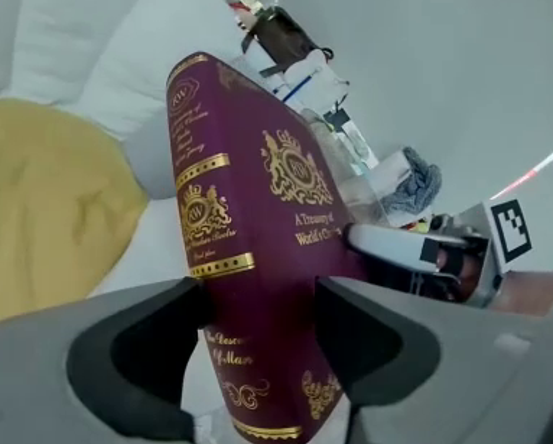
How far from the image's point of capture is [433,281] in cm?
18.1

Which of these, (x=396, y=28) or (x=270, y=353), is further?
(x=396, y=28)

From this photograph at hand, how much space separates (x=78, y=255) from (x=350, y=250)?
1.075 feet

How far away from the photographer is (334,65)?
2.728ft

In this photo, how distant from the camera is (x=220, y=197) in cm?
9.6

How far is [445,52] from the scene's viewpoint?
0.66 m

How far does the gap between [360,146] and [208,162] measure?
97.2 centimetres

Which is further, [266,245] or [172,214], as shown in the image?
[172,214]

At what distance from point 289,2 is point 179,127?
1140mm

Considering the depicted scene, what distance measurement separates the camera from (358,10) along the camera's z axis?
0.66 m

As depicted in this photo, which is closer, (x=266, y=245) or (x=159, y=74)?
(x=266, y=245)

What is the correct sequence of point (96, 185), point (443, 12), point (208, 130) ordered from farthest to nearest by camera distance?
point (443, 12)
point (96, 185)
point (208, 130)

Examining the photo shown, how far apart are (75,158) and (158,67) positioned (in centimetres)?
21.9

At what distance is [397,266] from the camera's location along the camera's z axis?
0.17m

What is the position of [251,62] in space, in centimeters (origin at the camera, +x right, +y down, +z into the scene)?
(-9.6, -62.6, 71.3)

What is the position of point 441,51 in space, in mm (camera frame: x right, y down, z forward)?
(771, -724, 660)

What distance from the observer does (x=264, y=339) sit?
94 millimetres

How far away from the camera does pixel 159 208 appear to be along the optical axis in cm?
33.9

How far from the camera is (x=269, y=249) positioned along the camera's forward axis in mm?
103

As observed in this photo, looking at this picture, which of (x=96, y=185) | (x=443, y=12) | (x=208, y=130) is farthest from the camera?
(x=443, y=12)

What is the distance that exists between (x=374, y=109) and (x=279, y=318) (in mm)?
1090

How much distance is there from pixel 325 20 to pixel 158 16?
2.765 feet

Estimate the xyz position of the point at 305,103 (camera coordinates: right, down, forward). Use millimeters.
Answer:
(120, -468, 780)
